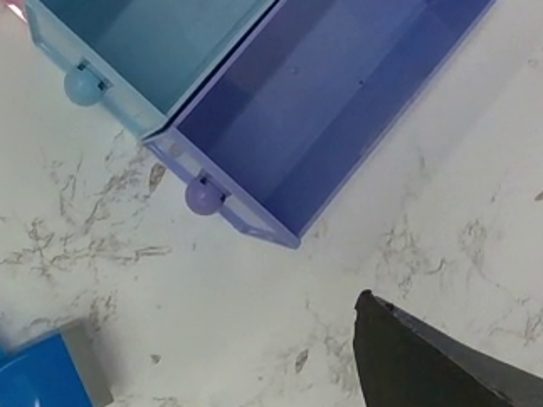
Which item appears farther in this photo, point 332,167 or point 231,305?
point 231,305

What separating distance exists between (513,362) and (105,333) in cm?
24.1

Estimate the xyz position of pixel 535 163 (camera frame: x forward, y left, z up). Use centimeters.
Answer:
(40.8, -15.2, 2.3)

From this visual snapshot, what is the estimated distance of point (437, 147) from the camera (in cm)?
38.9

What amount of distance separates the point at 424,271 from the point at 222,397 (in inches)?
5.30

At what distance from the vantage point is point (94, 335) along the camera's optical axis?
329mm

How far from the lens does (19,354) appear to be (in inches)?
11.80

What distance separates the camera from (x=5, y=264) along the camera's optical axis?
1.032ft

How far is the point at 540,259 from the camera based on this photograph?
0.41m

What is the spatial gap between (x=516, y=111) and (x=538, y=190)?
48 millimetres

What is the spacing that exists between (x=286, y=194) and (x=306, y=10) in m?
0.10

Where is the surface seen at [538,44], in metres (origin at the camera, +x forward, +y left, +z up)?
(0.408, -0.153, 0.092)

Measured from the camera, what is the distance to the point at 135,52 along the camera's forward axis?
1.083ft

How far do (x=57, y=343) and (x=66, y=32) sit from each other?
0.477 ft

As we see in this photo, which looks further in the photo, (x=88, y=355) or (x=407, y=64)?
(x=407, y=64)

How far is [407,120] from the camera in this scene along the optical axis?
1.255 feet

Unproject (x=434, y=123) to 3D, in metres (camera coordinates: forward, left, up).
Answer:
(0.388, -0.090, 0.045)

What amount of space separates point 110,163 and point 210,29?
0.285 feet

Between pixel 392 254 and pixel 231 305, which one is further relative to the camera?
pixel 392 254

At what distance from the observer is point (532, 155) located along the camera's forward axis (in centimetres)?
40.8

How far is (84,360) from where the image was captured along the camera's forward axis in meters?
0.31

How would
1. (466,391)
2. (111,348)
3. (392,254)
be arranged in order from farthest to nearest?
(392,254), (111,348), (466,391)

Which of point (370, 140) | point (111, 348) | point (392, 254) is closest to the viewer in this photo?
point (370, 140)
